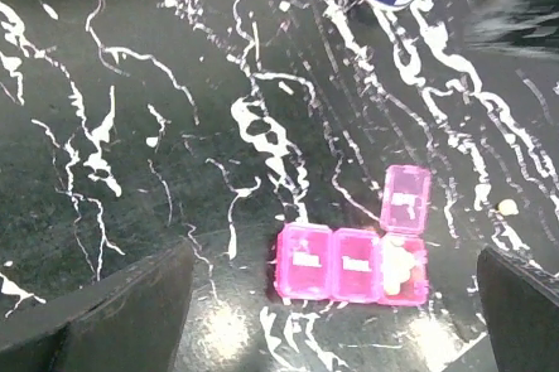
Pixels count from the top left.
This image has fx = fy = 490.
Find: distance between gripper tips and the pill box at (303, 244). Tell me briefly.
My estimate: 11 cm.

